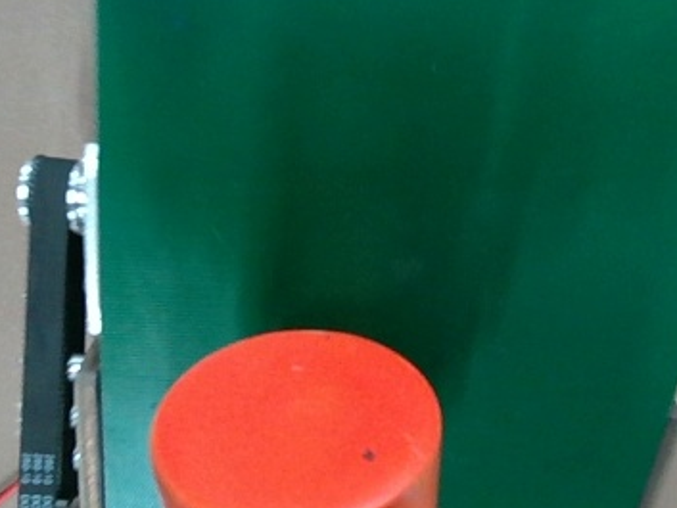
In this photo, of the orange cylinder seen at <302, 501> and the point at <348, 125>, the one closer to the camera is the orange cylinder seen at <302, 501>.
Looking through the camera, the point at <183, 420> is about 11.9 centimeters away.
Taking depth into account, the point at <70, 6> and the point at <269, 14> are 9.2 centimeters apart.
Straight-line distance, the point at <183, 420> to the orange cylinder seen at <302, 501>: 2.6 centimeters.
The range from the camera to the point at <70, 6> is 21.8 centimeters.
